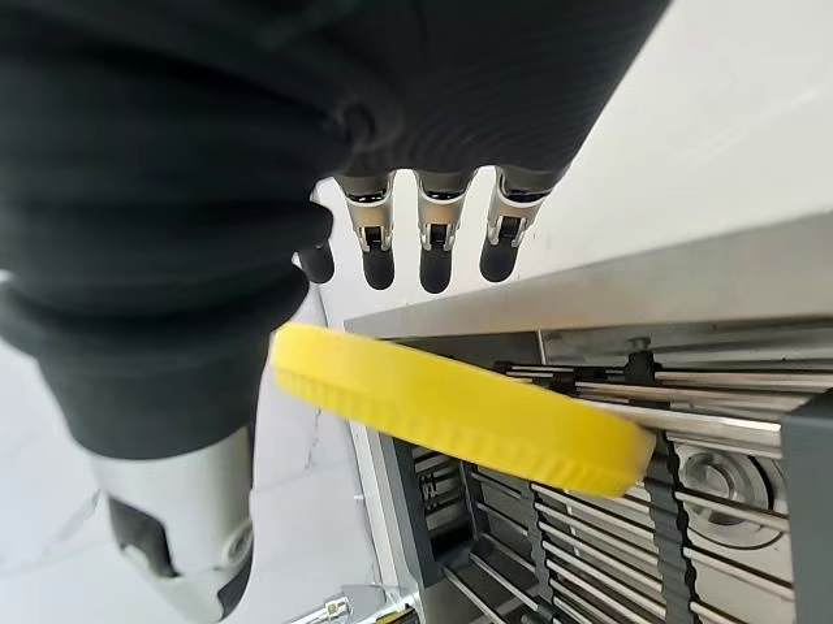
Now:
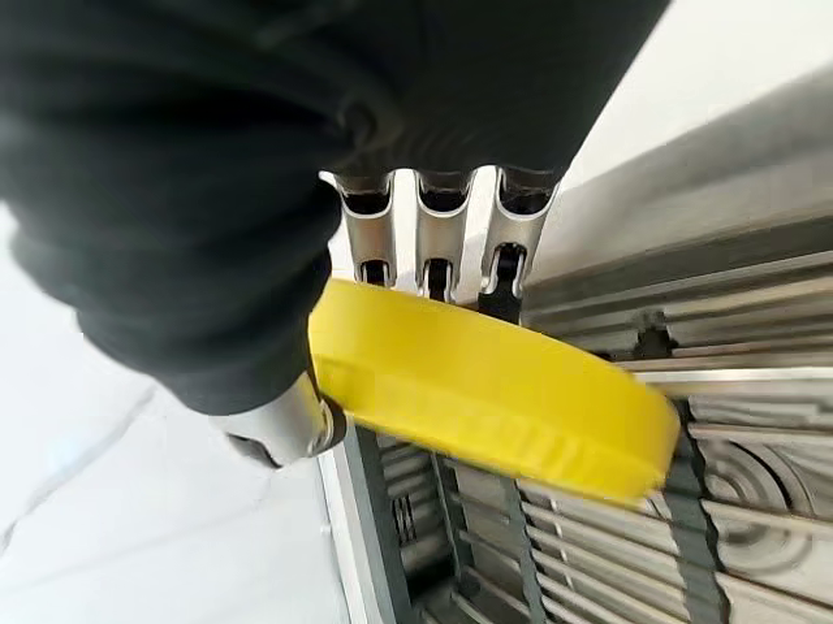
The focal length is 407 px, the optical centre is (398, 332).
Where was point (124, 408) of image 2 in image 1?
hidden
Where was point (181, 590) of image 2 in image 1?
hidden
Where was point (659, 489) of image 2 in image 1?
[642, 478]
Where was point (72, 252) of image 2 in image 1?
on the gripper
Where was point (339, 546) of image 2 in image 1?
[371, 511]
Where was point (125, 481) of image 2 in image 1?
hidden
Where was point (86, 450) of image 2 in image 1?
hidden
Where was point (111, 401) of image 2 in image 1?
hidden
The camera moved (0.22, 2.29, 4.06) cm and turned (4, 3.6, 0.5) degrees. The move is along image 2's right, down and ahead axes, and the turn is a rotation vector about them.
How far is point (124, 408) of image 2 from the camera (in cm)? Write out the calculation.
Same point in image 1: hidden, so can't triangulate
Depth: about 36.2 cm
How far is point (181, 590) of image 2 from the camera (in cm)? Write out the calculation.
Same point in image 1: hidden, so can't triangulate
Depth: about 37.8 cm
